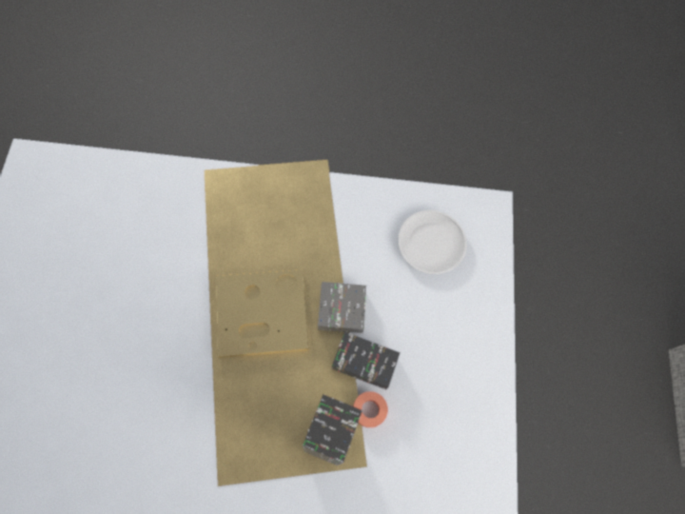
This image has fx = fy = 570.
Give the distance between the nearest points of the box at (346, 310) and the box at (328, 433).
14.6 cm.
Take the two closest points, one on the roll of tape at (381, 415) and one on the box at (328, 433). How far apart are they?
0.8 cm.
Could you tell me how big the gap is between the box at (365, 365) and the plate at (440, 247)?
17.1 cm.
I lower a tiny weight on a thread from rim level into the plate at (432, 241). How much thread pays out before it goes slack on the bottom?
1.2 cm.
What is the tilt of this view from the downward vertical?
21 degrees.
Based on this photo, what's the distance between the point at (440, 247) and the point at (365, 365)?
29.2 cm.
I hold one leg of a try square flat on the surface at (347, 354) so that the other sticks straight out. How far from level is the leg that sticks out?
90 degrees.
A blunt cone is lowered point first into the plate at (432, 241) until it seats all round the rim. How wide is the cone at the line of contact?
12.9 cm.
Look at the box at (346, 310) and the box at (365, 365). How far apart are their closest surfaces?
0.8 cm.
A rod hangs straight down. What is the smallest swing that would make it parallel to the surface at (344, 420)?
90 degrees.
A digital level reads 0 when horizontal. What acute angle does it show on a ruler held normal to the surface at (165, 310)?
90 degrees.
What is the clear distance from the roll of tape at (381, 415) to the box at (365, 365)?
1.3 cm.
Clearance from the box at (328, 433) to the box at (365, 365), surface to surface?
7.5 cm.
